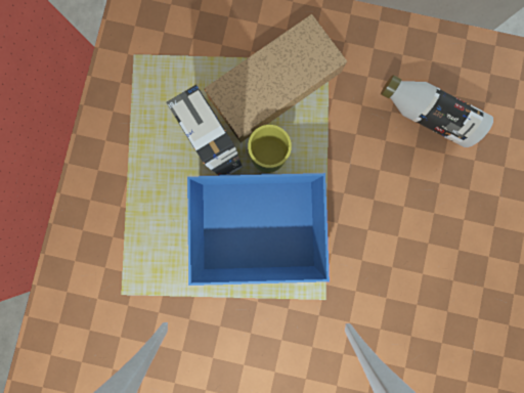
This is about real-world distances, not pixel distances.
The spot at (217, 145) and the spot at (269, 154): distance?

approximately 16 centimeters

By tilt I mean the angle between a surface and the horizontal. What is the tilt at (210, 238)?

approximately 0°

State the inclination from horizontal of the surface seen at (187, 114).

approximately 0°

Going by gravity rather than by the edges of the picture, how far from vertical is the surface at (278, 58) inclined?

approximately 90°

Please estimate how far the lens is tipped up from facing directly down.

approximately 3°

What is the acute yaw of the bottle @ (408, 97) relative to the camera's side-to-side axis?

approximately 28°

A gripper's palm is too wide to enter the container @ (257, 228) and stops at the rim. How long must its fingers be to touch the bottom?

approximately 8 centimeters

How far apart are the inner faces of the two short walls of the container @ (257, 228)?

approximately 16 centimeters

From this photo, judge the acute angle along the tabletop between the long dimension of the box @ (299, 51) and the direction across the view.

approximately 36°

